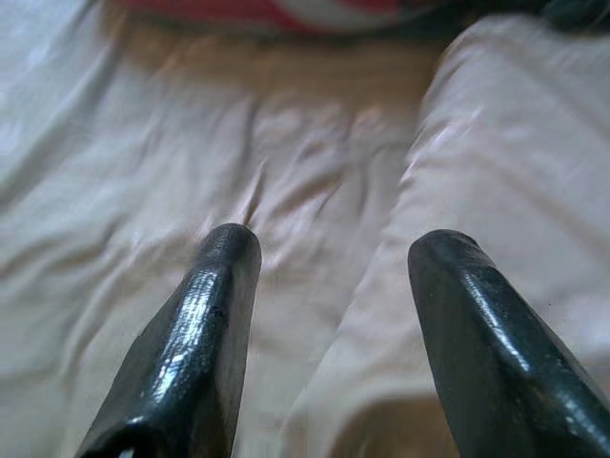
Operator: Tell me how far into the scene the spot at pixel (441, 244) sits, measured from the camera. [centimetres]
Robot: Looks like 9.2 centimetres.
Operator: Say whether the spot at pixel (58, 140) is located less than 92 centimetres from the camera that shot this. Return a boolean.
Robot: True
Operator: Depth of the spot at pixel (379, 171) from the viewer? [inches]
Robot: Around 19.1 inches.
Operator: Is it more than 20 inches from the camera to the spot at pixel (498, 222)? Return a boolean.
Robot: False
